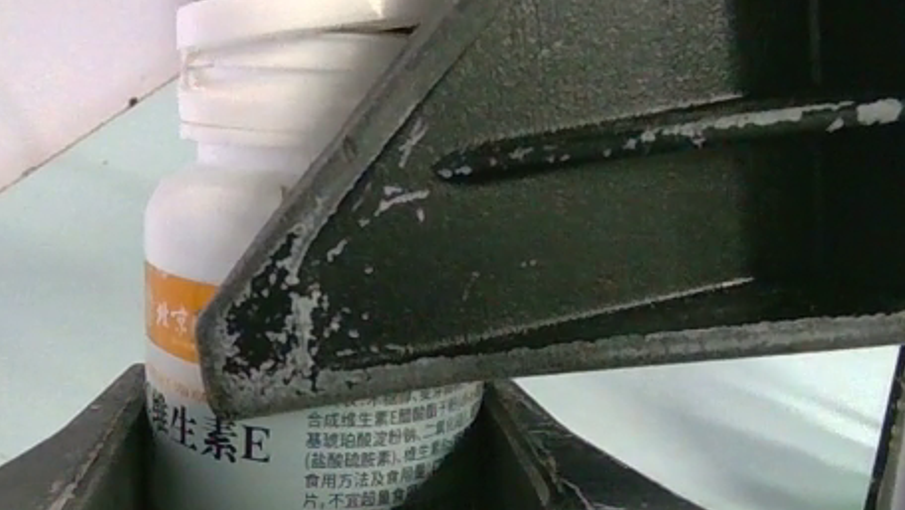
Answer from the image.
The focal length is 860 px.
fingertip distance (the white pill bottle seen at x=310, y=505): 43 mm
